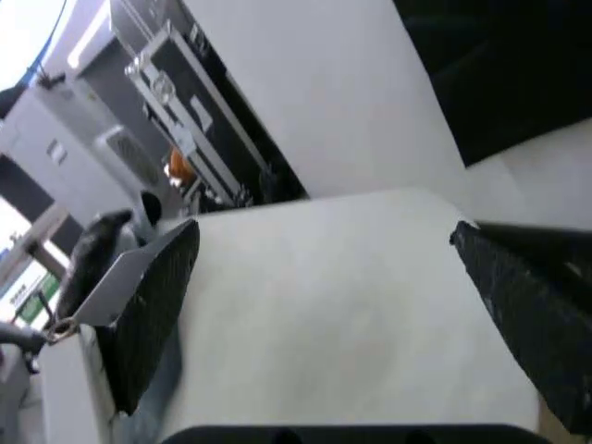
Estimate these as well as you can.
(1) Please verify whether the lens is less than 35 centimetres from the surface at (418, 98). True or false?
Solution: false
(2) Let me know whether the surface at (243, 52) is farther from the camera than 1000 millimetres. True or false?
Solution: false
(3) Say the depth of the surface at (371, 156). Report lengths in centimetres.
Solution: 65.5
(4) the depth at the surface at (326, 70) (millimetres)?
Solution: 581
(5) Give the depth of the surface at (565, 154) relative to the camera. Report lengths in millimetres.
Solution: 369
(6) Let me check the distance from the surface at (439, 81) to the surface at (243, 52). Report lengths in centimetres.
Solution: 50.9
